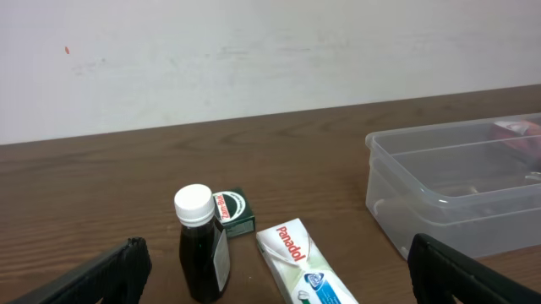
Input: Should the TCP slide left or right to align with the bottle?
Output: left
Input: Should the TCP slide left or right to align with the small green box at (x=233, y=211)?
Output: left
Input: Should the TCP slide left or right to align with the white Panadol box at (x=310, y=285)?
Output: right
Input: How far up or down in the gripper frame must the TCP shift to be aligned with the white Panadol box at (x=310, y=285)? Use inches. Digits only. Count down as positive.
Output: 5.1
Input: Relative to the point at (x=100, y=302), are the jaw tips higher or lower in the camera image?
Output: higher
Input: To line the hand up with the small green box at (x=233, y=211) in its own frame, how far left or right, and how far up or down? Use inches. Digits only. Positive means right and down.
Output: -1.8, 5.1
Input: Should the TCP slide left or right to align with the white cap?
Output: left
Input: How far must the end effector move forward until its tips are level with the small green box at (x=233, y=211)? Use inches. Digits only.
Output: 7.4
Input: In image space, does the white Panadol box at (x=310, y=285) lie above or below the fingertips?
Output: below
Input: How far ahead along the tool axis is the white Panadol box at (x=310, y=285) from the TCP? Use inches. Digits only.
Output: 3.4
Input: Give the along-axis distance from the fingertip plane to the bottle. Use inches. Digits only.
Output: 3.6
